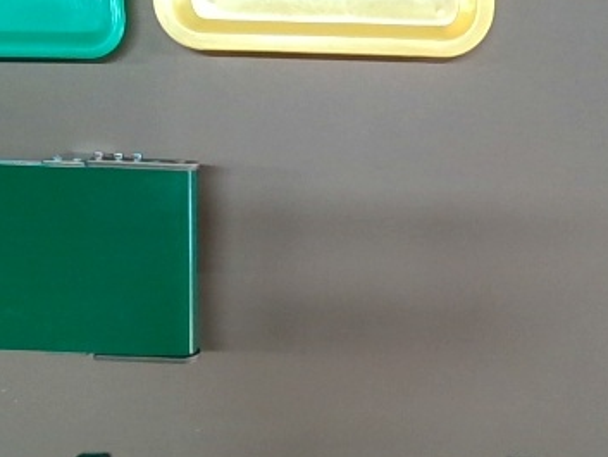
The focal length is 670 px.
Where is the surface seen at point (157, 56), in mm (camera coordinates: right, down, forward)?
(-119, -141, 558)

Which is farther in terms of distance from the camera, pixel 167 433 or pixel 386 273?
pixel 167 433

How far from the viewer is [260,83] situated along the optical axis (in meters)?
0.56

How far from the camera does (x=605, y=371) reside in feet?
1.93

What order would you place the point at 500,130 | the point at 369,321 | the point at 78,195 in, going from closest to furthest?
the point at 78,195, the point at 500,130, the point at 369,321

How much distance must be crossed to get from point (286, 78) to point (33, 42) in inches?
7.99

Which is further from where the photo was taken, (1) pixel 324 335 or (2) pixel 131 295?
(1) pixel 324 335

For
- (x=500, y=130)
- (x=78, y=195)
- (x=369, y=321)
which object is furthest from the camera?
(x=369, y=321)

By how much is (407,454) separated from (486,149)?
0.29 metres

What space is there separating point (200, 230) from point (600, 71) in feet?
1.19

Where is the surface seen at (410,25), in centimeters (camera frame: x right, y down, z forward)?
(8.8, -16.6, 54.0)

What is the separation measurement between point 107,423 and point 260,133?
0.30m

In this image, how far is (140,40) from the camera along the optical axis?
557mm

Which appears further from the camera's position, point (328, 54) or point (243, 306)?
point (243, 306)

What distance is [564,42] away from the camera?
53.3cm

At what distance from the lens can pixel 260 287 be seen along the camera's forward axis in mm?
593

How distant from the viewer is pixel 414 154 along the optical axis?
1.841 feet

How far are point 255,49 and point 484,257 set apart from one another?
0.26 meters

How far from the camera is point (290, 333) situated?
1.971 feet

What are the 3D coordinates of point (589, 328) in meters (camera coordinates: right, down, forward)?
(0.259, 0.090, 0.582)

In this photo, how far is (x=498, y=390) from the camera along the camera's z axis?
59.9 centimetres

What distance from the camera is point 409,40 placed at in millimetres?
521

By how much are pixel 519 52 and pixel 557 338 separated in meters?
0.26
